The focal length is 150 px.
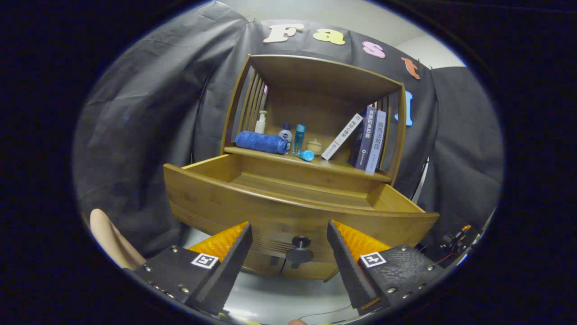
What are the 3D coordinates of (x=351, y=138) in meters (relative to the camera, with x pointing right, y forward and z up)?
(0.293, 0.676, 0.172)

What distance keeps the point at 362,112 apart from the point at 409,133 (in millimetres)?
474

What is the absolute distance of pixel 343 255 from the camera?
88 mm

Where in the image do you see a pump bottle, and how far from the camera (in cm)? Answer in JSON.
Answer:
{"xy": [261, 122], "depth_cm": 61.4}

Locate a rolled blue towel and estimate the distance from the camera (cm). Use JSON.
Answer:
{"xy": [261, 141], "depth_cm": 44.6}

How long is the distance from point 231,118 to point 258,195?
13.38 inches

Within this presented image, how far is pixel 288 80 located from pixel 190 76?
0.52 metres

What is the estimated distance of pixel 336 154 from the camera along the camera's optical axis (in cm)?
70.5

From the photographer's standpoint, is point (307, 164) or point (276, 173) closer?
point (307, 164)

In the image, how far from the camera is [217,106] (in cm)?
65.9

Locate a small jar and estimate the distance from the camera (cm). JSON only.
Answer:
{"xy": [314, 146], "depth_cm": 61.2}

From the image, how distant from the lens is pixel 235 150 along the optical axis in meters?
0.42

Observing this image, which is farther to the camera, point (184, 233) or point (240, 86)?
point (184, 233)

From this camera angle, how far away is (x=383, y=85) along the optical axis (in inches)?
14.84

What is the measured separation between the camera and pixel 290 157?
431 mm

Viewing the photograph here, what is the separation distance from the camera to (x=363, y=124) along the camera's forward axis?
1.619 feet

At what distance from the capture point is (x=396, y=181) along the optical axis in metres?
0.78

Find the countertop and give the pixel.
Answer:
(333, 166)

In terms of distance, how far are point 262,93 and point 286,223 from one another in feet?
2.12

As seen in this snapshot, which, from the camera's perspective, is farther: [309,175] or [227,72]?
[227,72]

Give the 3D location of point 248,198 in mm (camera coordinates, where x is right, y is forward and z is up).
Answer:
(-50, 161, -39)
